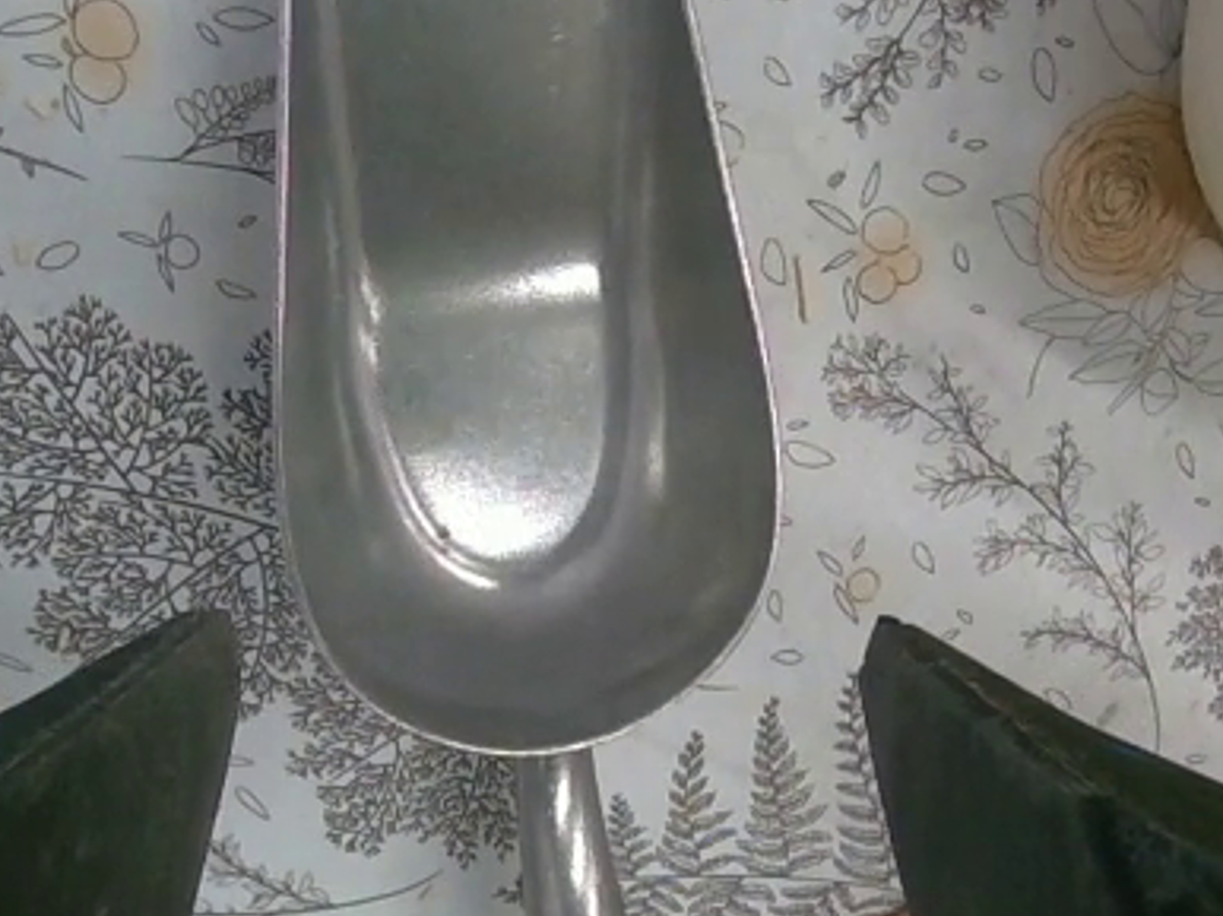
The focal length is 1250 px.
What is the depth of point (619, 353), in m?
0.23
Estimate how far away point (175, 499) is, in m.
0.22
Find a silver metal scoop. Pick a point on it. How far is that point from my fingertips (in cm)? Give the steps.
Where the fingertips would meet: pixel (549, 650), depth: about 14.9 cm
Silver metal scoop: pixel (527, 426), depth: about 23.1 cm
Forward = object depth - fingertip depth = 23.1 - 14.9 = 8.2 cm
Right of the fingertips: about -0.5 cm
Down from the fingertips: about -3.2 cm
Total distance = sqrt(forward^2 + right^2 + down^2) = sqrt(8.2^2 + (-0.5)^2 + (-3.2)^2) = 8.8 cm
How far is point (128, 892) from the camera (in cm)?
11.4
